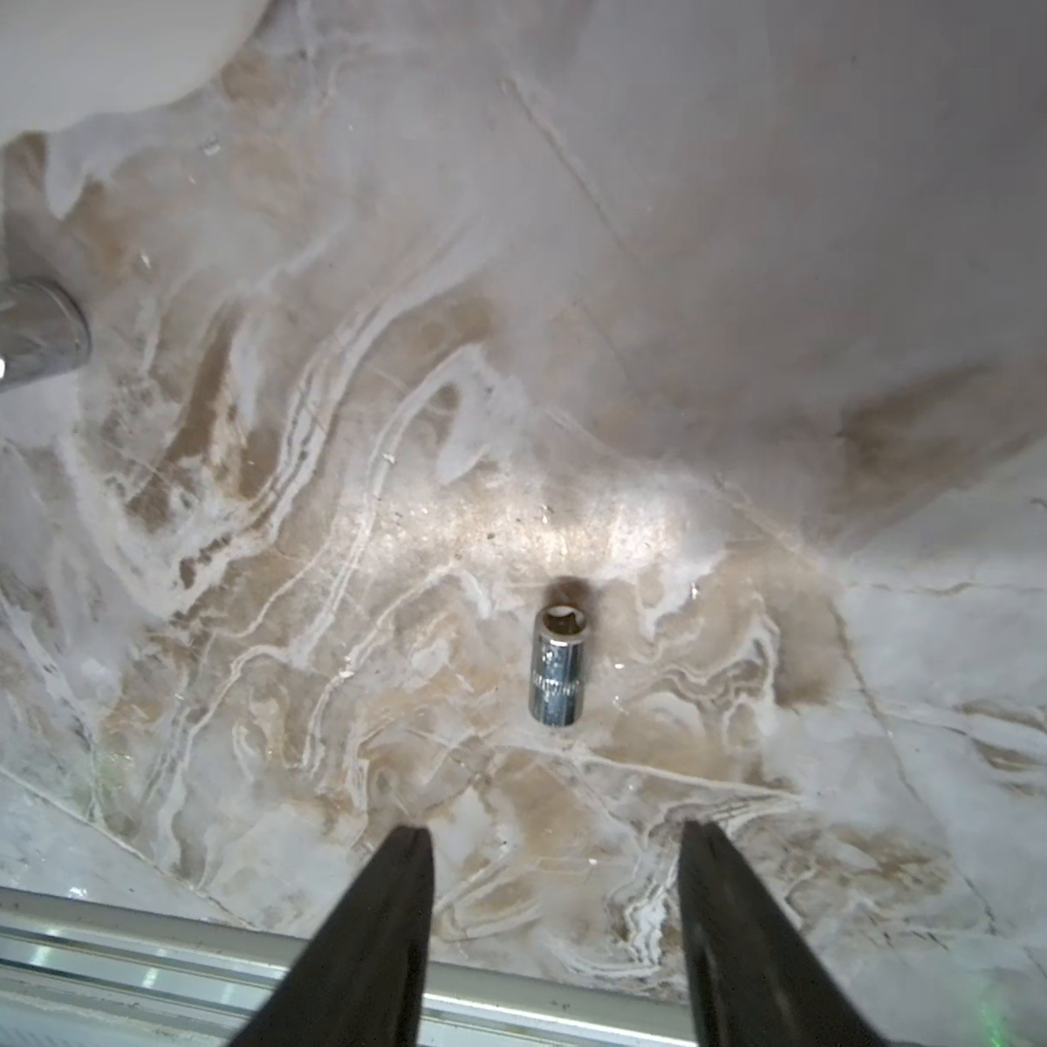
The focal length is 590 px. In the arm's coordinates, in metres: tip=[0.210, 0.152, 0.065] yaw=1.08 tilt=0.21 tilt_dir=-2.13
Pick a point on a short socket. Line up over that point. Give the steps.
Short socket: at (562, 623)
Where the gripper would land: (609, 642)
Offset right in the picture: about -0.009 m
Offset up in the picture: about 0.009 m
Picture right, in the arm's axes = (cos(yaw), sin(yaw)) = (cos(1.08), sin(1.08)) = (0.471, 0.882)
Picture up, in the arm's axes = (-sin(yaw), cos(yaw)) = (-0.882, 0.471)
Move = offset right * picture right + offset up * picture up = -0.009 * (0.471, 0.882) + 0.009 * (-0.882, 0.471) = (-0.012, -0.004) m
Target = tip + move = (0.210, 0.152) + (-0.012, -0.004) = (0.198, 0.148) m
Length of the move = sqrt((-0.012)^2 + (-0.004)^2) = 0.013 m
Lined up to begin with (within 0.02 m)? 0.013 < 0.02, so yes
